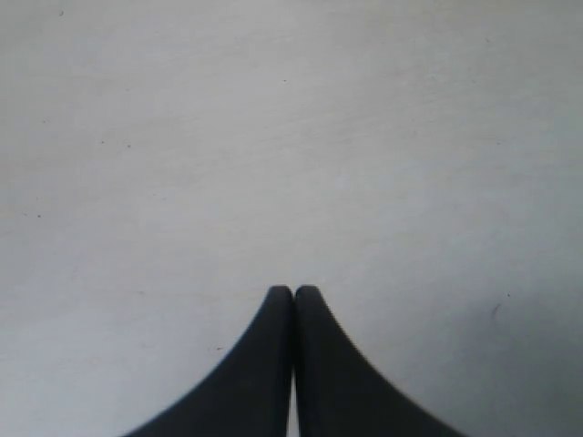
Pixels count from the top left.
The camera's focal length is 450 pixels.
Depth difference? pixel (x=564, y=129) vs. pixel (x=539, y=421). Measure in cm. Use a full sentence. From the camera, pixel (x=564, y=129) is more distant than pixel (x=539, y=421) by 6.4 centimetres.
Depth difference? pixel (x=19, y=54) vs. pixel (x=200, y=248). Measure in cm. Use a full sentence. From the camera, pixel (x=19, y=54) is more distant than pixel (x=200, y=248) by 6.6 centimetres.
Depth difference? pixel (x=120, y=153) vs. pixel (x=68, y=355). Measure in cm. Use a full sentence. From the camera, pixel (x=120, y=153) is more distant than pixel (x=68, y=355) by 4.9 centimetres.
